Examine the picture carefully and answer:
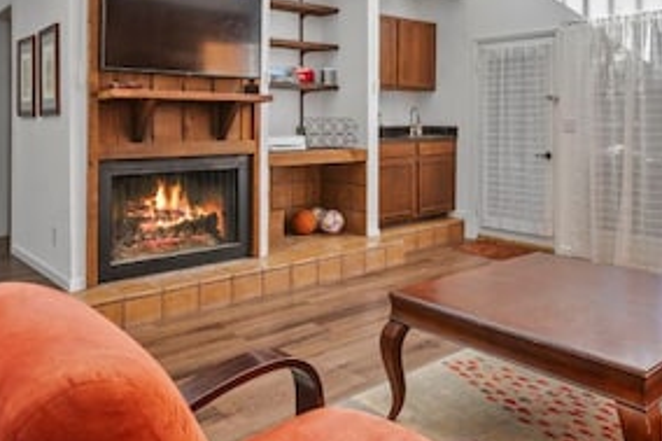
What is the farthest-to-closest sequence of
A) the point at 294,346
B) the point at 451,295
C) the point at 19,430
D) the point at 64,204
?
the point at 64,204
the point at 294,346
the point at 451,295
the point at 19,430

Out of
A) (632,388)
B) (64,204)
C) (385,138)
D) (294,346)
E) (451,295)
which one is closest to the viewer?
(632,388)

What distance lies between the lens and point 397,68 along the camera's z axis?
226 inches

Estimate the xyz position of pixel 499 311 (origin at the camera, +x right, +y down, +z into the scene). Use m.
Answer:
(0.66, 0.33, 2.29)

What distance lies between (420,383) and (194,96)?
2.33 metres

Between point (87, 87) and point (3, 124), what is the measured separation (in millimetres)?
2567

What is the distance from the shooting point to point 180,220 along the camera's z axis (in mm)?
4486

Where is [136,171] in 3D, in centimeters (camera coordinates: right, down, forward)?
(-124, -36, 411)

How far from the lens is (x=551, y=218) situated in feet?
17.5

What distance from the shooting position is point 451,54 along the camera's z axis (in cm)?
594

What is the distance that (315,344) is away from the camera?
341 cm

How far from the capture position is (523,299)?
7.95 feet

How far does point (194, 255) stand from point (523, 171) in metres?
3.07

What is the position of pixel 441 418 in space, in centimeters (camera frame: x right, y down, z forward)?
(48, 79, 256)

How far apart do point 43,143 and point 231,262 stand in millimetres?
1530

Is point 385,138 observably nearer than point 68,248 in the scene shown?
No

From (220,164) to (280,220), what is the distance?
0.89 metres

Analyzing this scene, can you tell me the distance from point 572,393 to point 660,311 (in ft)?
2.29

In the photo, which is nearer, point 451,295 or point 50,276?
point 451,295

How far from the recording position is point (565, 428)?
2455mm

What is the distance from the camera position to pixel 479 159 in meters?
5.85

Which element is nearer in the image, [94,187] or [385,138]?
[94,187]

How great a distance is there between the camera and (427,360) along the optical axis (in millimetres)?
3127
